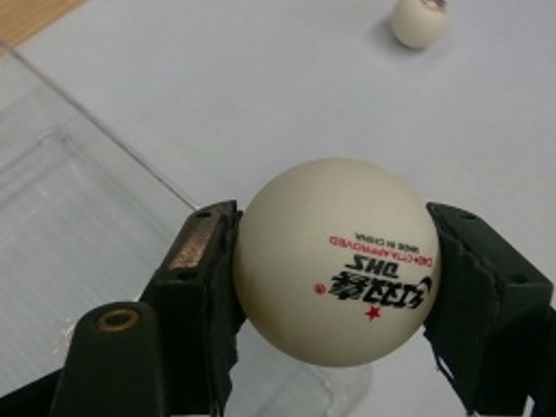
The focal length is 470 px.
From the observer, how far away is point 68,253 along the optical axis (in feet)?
0.913

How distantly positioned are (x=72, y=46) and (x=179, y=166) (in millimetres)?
131

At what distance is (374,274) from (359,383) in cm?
20.2

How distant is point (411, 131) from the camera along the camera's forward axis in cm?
32.2

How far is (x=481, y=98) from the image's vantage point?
33.6cm

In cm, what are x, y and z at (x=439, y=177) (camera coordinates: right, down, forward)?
(10.6, -2.0, 30.7)

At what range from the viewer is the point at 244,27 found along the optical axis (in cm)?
35.9

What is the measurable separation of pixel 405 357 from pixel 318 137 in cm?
15.0

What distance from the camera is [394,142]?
317mm

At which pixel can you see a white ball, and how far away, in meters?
(335, 259), 0.069 meters

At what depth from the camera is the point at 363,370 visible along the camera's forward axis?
0.829 ft

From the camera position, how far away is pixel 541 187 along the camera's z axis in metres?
0.305

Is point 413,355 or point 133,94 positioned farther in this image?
point 133,94

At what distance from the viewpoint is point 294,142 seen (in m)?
0.316

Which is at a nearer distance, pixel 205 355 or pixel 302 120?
pixel 205 355

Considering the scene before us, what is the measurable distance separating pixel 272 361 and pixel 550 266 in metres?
0.178

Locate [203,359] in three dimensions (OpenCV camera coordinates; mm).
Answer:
(-11, 21, 66)

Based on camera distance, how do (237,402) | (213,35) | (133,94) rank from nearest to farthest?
(237,402) → (133,94) → (213,35)
